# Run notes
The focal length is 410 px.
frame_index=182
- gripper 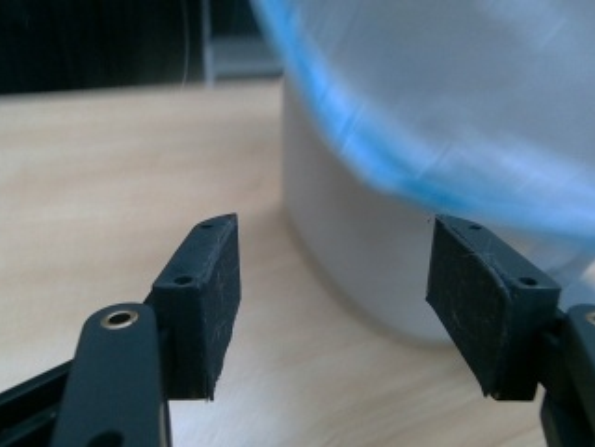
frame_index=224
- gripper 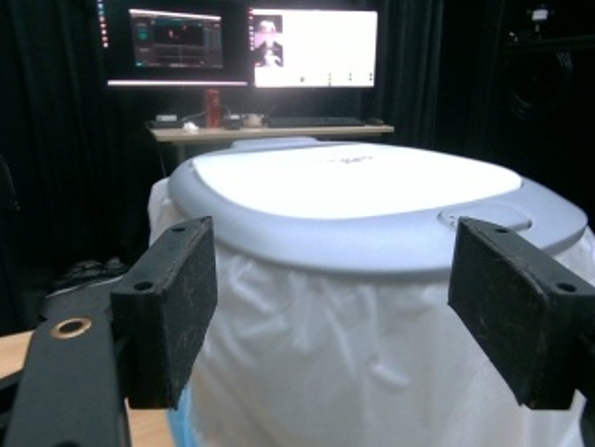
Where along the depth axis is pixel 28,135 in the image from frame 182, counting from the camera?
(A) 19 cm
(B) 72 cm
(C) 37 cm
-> (C) 37 cm
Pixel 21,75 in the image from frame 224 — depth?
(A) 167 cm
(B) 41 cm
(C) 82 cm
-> (A) 167 cm
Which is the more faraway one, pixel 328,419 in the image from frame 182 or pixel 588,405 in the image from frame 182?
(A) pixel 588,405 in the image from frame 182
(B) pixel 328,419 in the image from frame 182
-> (B) pixel 328,419 in the image from frame 182
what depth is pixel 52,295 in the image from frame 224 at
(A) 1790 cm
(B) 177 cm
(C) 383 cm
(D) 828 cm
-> (B) 177 cm
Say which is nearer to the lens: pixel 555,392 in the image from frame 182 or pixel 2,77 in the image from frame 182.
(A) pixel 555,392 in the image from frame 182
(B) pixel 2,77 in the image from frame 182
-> (A) pixel 555,392 in the image from frame 182
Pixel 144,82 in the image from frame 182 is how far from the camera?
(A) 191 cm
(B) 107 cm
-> (A) 191 cm
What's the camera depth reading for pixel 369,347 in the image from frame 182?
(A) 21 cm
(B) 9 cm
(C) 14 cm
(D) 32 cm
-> (A) 21 cm
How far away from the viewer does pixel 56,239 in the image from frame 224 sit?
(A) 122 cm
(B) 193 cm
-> (B) 193 cm
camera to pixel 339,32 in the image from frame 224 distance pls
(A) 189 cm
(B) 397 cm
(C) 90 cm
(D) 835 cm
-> (A) 189 cm
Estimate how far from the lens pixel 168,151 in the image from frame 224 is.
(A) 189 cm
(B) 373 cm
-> (A) 189 cm
